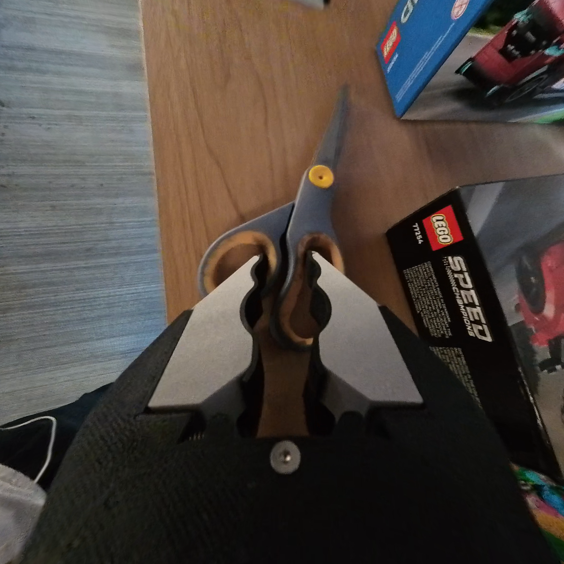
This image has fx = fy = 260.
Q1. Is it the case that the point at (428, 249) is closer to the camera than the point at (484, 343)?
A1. no

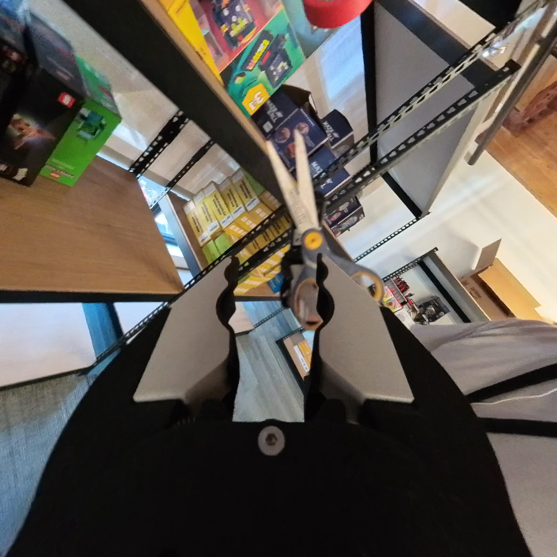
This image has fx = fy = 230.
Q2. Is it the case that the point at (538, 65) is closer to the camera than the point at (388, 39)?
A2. no

